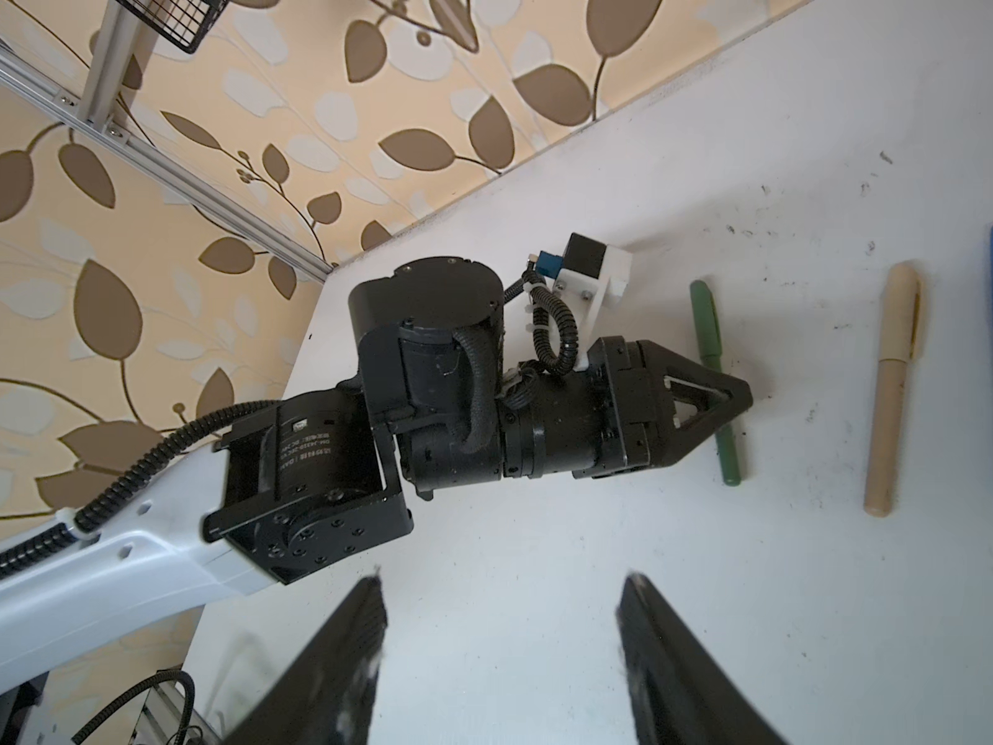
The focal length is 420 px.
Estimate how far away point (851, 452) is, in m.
0.23
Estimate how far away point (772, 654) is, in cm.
22.2
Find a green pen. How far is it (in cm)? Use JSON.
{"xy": [699, 293], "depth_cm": 31.4}
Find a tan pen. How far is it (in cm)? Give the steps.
Location: (902, 290)
Edges: (883, 515), (905, 263)
Size in pixels = √((905 − 883)² + (515 − 263)²) = 253 px
Physical size ≈ 13.8 cm
Depth = focal length × physical size ÷ size in pixels = 420 × 13.8 ÷ 253 = 22.9 cm
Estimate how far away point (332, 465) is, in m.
0.18
